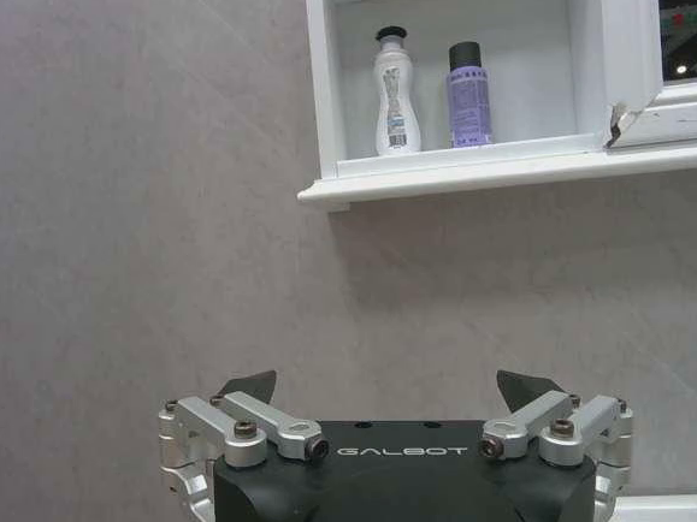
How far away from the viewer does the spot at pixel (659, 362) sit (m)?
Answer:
0.535
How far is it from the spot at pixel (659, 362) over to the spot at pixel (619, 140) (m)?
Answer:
0.278
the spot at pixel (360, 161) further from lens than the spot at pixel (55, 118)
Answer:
No.
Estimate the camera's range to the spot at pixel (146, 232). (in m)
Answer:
0.645
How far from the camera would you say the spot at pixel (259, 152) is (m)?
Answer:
0.613
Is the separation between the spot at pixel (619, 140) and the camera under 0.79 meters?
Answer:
Yes.
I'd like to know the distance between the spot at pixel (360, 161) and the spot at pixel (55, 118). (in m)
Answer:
0.462
